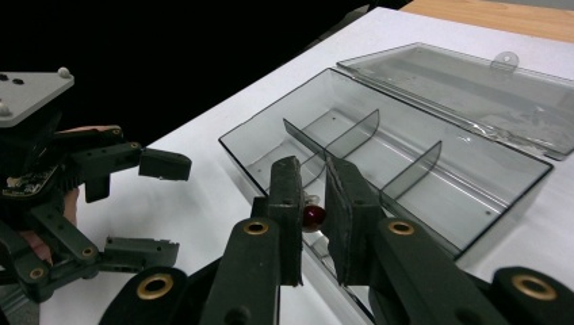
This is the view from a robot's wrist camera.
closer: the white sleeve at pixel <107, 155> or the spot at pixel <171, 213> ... Not in frame
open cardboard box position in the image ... Not in this picture
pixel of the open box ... <474, 203>
